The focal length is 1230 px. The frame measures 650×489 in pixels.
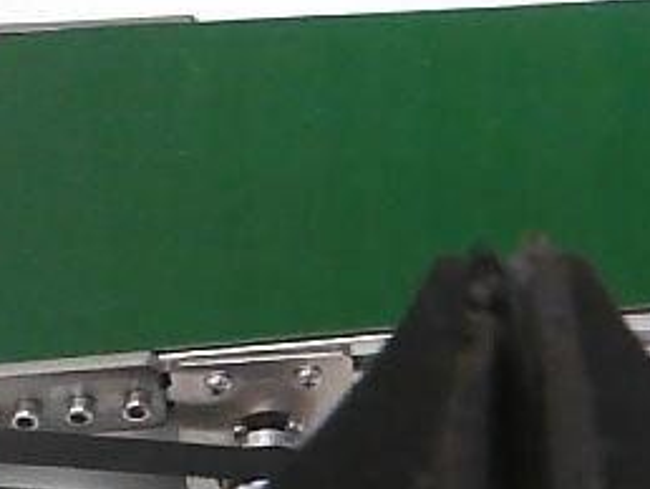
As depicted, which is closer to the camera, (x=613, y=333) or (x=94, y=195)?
(x=613, y=333)

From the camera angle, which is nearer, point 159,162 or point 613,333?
point 613,333

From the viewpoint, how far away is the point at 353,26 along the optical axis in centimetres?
45.0

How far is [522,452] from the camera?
10.2 cm

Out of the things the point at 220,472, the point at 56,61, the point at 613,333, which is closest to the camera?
the point at 613,333

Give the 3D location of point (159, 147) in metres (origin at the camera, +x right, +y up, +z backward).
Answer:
(-0.053, 0.032, -0.411)

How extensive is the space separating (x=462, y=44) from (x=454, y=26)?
0.012 meters

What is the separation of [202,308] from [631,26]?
190mm

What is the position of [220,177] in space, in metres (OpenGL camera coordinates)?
(-0.033, 0.021, -0.400)

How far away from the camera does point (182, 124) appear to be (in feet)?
1.372

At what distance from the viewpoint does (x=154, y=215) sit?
39.1cm

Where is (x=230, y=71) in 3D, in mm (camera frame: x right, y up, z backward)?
(-33, 60, -436)

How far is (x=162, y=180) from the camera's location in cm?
40.1

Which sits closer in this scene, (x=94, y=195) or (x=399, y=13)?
(x=94, y=195)

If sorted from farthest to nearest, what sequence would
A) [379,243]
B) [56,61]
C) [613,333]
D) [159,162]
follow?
[56,61] → [159,162] → [379,243] → [613,333]

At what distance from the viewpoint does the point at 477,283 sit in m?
0.103

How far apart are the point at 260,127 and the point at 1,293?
9.5 cm

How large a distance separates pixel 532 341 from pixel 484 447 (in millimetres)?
18

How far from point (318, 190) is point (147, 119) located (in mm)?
68

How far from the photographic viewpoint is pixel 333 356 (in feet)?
1.159

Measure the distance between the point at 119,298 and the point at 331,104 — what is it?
0.325 feet

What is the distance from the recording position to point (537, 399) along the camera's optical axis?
95 millimetres

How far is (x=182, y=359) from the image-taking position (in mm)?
352
